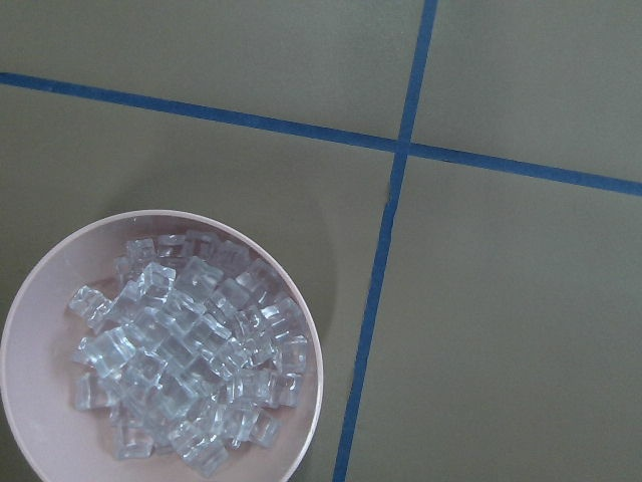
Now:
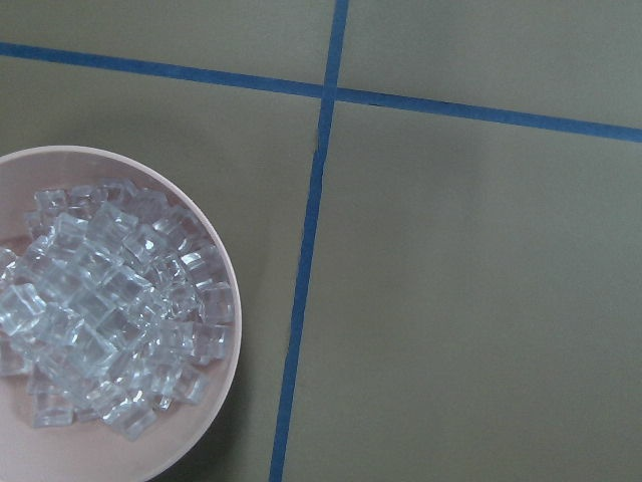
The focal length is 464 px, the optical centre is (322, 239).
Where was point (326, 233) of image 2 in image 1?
[393, 284]
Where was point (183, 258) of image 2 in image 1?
[262, 311]
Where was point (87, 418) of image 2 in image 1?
[164, 451]
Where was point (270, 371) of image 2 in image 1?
[332, 412]
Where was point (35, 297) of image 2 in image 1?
[124, 341]
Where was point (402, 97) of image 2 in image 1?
[475, 155]
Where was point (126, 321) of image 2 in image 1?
[209, 369]
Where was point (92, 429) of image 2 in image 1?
[169, 462]
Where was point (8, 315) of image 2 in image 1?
[100, 357]
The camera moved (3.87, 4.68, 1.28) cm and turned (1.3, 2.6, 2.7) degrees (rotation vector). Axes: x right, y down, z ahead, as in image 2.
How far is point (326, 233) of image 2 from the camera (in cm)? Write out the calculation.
Same point in image 1: (393, 284)
Lens distortion: small
With the camera's turn undone = (393, 284) rotated by (-1.3, -2.6, -2.7) degrees = (374, 291)
Parallax in y = 291 - 233 = 58 px
Pixels from centre = 291 - 239 = 52 px
Depth = (focal length * move down - pixels from centre * move ahead) / parallax = (464 * 4.68 - 52 * 1.28) / 58 = (2171.52 - 66.56) / 58 = 2104.96 / 58 = 36.3 cm
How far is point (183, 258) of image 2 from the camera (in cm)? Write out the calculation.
Same point in image 1: (262, 311)
Lens distortion: small
With the camera's turn undone = (262, 311) rotated by (-1.3, -2.6, -2.7) degrees = (244, 326)
Parallax in y = 326 - 258 = 68 px
Pixels from centre = 326 - 239 = 87 px
Depth = (focal length * move down - pixels from centre * move ahead) / parallax = (464 * 4.68 - 87 * 1.28) / 68 = (2171.52 - 111.36) / 68 = 2060.16 / 68 = 30.3 cm
